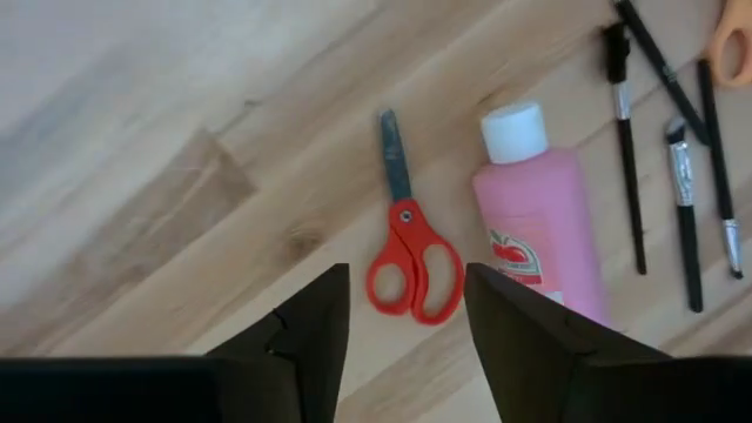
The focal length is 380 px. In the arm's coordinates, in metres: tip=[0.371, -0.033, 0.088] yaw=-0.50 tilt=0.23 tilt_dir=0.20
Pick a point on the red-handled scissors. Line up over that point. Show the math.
Red-handled scissors: pixel (411, 236)
Spot straight below the gripper: (365, 215)
Error right in the picture ≈ 0.025 m
Error up in the picture ≈ -0.013 m
Picture right, in the arm's axes = (cos(yaw), sin(yaw)) = (cos(-0.50), sin(-0.50)) = (0.878, -0.479)
Picture up, in the arm's axes = (-sin(yaw), cos(yaw)) = (0.479, 0.878)
Move = error right × picture right + error up × picture up = 0.025 × (0.878, -0.479) + (-0.013) × (0.479, 0.878) = (0.016, -0.023) m
New position = tip + move = (0.371, -0.033) + (0.016, -0.023) = (0.387, -0.056) m
Length of the move = √(0.016² + (-0.023)²) = 0.028 m
Lined up to begin with (within 0.02 m)? 0.028 ≥ 0.02, so no
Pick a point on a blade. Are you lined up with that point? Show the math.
Blade: pixel (397, 176)
Spot straight below the gripper: (365, 215)
Error right in the picture ≈ 0.016 m
Error up in the picture ≈ 0.020 m
Picture right, in the arm's axes = (cos(yaw), sin(yaw)) = (cos(-0.50), sin(-0.50)) = (0.878, -0.479)
Picture up, in the arm's axes = (-sin(yaw), cos(yaw)) = (0.479, 0.878)
Move = error right × picture right + error up × picture up = 0.016 × (0.878, -0.479) + 0.020 × (0.479, 0.878) = (0.024, 0.010) m
New position = tip + move = (0.371, -0.033) + (0.024, 0.010) = (0.395, -0.023) m
Length of the move = √(0.024² + 0.010²) = 0.026 m
Lined up (within 0.02 m)? 0.026 ≥ 0.02, so no
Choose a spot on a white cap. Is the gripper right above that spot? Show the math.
White cap: pixel (512, 123)
Spot straight below the gripper: (365, 215)
Error right in the picture ≈ 0.062 m
Error up in the picture ≈ 0.047 m
Picture right, in the arm's axes = (cos(yaw), sin(yaw)) = (cos(-0.50), sin(-0.50)) = (0.878, -0.479)
Picture up, in the arm's axes = (-sin(yaw), cos(yaw)) = (0.479, 0.878)
Move = error right × picture right + error up × picture up = 0.062 × (0.878, -0.479) + 0.047 × (0.479, 0.878) = (0.077, 0.012) m
New position = tip + move = (0.371, -0.033) + (0.077, 0.012) = (0.448, -0.021) m
Length of the move = √(0.077² + 0.012²) = 0.078 m
Lined up (within 0.02 m)? 0.078 ≥ 0.02, so no
